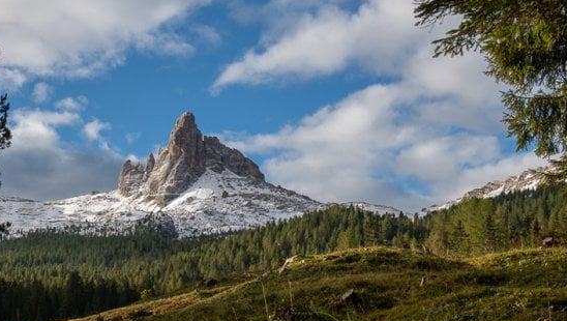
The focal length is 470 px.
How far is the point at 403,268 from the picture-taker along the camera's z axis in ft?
57.1

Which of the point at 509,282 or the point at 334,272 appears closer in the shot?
the point at 509,282

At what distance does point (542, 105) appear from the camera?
15.5 metres

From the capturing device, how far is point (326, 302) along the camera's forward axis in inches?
522

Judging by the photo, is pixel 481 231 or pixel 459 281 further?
pixel 481 231

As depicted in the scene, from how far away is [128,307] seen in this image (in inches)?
834

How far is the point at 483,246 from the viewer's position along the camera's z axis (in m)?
66.2

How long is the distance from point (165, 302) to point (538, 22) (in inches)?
684

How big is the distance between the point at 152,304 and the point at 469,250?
63.8m

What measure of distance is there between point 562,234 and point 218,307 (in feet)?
51.3

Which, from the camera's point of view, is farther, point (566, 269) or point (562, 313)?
point (566, 269)

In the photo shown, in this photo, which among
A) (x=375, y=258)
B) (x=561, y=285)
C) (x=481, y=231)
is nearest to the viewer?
(x=561, y=285)

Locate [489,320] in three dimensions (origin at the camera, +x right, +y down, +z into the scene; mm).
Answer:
(3561, 2760, 8229)

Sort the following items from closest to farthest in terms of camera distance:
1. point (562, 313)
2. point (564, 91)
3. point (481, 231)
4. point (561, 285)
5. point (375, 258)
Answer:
point (562, 313), point (561, 285), point (564, 91), point (375, 258), point (481, 231)

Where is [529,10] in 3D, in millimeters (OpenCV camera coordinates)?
(4042, -2465, 7724)

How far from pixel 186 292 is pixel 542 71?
61.0 feet

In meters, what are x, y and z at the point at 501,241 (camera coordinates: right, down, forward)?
(29.35, 10.94, 64.03)

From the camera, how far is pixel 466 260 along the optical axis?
19.0 metres

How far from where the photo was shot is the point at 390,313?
11295 millimetres

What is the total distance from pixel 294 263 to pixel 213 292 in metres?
3.73

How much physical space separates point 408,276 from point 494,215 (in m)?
64.2

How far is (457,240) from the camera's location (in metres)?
79.1

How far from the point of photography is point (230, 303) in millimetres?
15068
